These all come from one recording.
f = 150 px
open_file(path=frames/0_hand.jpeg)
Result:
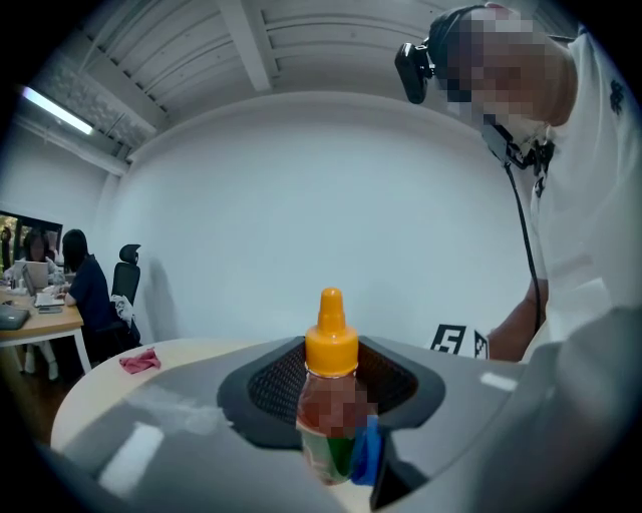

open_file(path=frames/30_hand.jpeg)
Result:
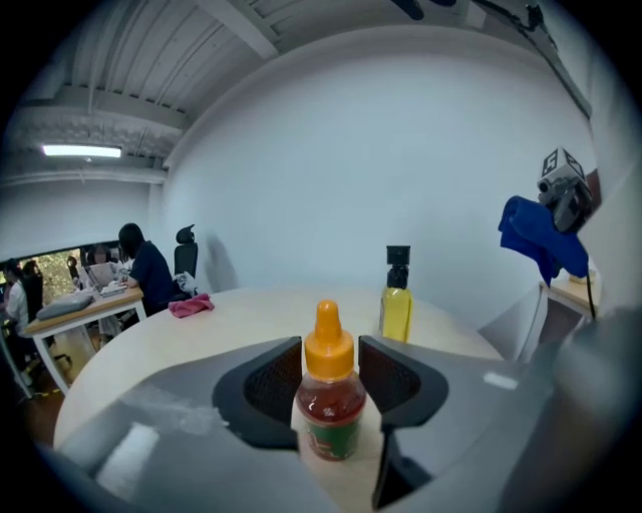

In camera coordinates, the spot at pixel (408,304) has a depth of 19cm.
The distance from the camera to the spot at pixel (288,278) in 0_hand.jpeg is 88cm.
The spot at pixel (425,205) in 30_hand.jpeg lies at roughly 65cm from the camera.
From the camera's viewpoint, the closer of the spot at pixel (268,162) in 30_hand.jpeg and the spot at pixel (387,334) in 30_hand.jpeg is the spot at pixel (387,334) in 30_hand.jpeg.
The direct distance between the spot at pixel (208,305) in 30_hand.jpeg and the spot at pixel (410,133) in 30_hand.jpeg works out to 121cm.
